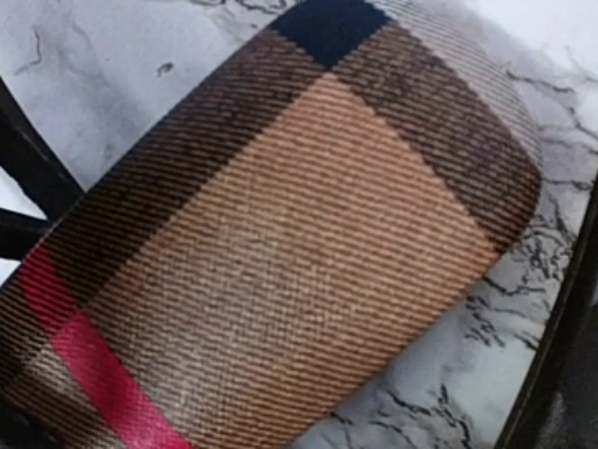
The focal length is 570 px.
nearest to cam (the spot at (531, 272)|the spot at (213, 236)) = The spot at (213, 236)
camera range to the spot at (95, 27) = 164 millimeters
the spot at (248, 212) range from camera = 90 millimeters
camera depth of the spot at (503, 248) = 94 millimeters
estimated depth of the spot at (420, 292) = 91 millimeters
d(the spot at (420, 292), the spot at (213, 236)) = 35 millimeters
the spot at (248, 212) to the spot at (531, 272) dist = 65 millimeters
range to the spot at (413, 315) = 92 millimeters
